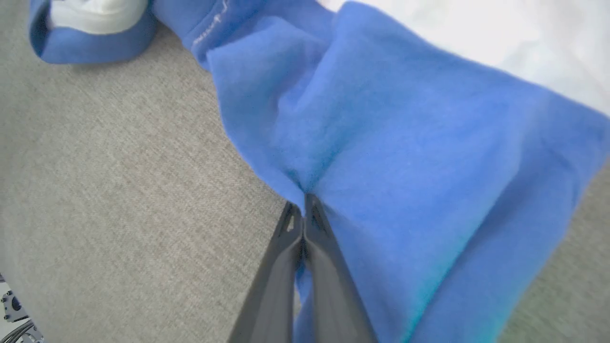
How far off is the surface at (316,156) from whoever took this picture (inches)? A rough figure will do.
about 4 inches
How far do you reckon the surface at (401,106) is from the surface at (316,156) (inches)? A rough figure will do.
about 2 inches
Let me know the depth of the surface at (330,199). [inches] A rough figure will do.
about 4 inches
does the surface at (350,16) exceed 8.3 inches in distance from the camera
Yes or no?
no
